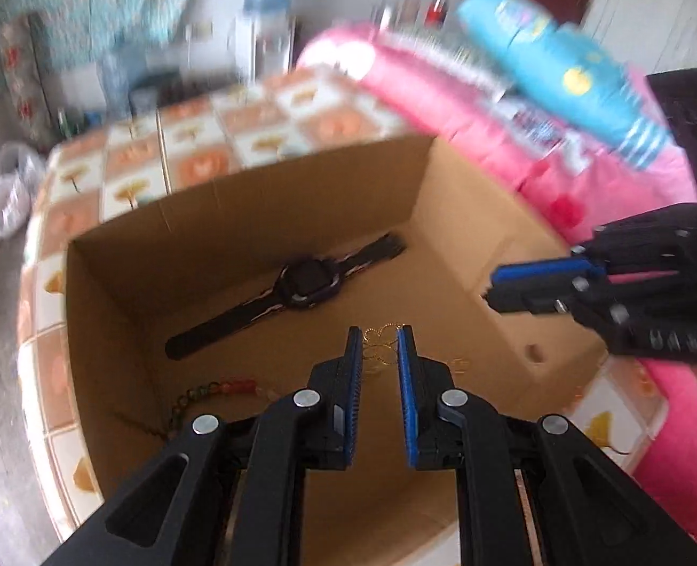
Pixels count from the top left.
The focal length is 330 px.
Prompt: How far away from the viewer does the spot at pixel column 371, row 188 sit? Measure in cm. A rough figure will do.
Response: Looks like 27 cm.

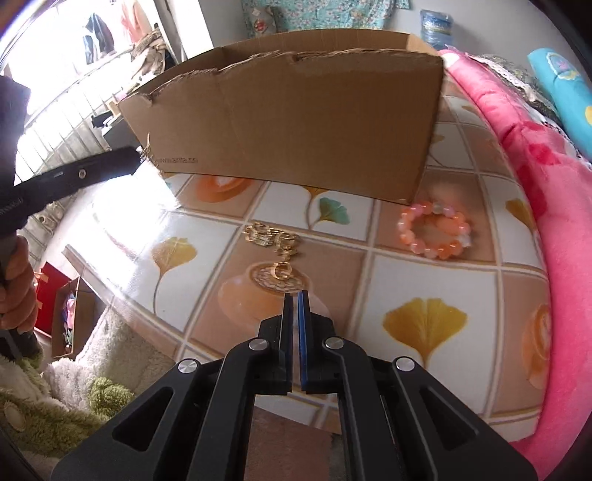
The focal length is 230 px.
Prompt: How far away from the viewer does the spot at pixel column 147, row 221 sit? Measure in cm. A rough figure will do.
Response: Looks like 21 cm.

